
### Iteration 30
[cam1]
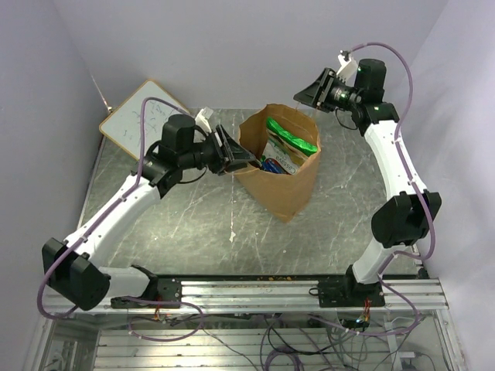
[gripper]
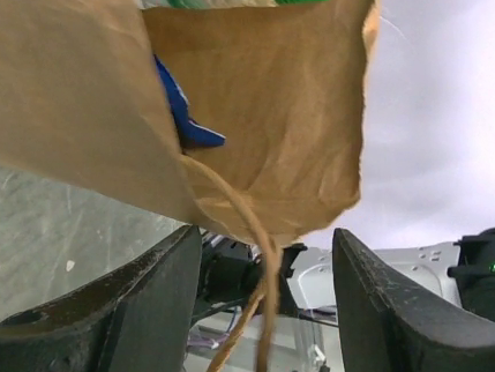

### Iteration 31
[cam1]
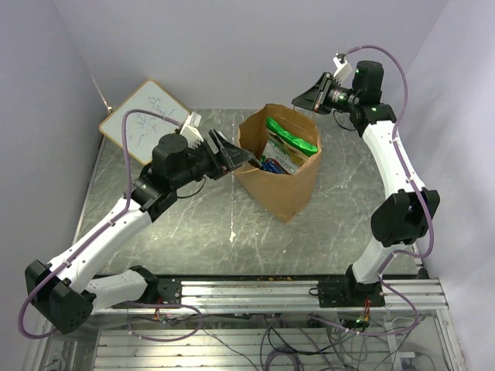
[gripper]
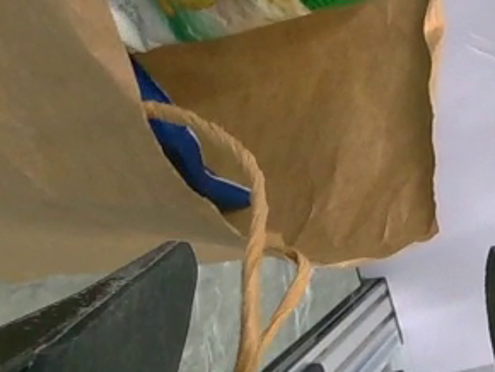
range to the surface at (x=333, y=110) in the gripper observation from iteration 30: 28.7 centimetres
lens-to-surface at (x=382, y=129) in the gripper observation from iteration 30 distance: 73.1 centimetres
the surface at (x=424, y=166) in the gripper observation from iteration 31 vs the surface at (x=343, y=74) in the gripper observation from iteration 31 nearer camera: The surface at (x=424, y=166) in the gripper observation from iteration 31
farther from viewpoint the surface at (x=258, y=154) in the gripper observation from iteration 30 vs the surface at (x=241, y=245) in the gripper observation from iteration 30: The surface at (x=241, y=245) in the gripper observation from iteration 30
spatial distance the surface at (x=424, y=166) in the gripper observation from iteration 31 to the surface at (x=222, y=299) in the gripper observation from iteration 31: 35.6 centimetres
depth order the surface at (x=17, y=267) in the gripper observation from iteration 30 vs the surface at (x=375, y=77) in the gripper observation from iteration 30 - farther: The surface at (x=375, y=77) in the gripper observation from iteration 30
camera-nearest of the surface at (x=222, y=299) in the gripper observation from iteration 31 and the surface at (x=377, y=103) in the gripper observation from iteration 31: The surface at (x=377, y=103) in the gripper observation from iteration 31
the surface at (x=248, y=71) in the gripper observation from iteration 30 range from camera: 33.8 centimetres
